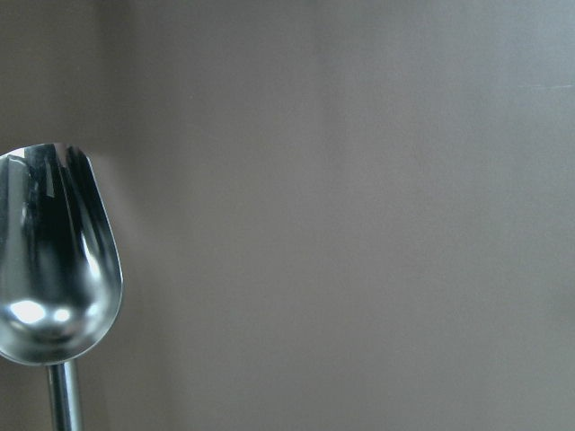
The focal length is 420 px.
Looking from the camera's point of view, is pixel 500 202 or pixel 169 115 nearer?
pixel 169 115

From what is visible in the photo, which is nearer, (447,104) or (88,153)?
(88,153)

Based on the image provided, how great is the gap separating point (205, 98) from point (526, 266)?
292mm

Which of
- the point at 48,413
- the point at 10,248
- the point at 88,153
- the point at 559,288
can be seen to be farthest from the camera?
the point at 559,288

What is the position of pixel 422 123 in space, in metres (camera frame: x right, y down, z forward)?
(0.104, -0.070, 0.322)

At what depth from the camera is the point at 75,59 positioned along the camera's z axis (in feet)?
0.95

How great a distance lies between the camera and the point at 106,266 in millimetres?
281

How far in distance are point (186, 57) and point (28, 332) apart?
0.713ft

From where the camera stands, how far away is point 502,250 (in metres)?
0.34

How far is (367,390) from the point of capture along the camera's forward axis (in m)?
0.35

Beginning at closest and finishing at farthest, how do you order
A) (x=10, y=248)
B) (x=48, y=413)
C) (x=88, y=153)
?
1. (x=10, y=248)
2. (x=88, y=153)
3. (x=48, y=413)

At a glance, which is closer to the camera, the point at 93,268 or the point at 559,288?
the point at 93,268

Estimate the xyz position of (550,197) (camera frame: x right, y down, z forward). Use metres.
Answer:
(0.215, -0.013, 0.341)

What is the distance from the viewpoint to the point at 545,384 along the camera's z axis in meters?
0.36

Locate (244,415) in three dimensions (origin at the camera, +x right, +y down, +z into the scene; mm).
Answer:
(-36, 164, 339)

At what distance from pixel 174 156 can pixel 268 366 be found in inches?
7.14

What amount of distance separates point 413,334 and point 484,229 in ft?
0.34

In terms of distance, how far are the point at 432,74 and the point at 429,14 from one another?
0.04 m

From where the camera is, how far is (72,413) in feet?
0.90

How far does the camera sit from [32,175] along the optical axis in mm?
281

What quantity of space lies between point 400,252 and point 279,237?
9.8 centimetres

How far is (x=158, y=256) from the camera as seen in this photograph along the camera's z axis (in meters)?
0.32

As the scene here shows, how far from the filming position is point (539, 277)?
1.146 ft
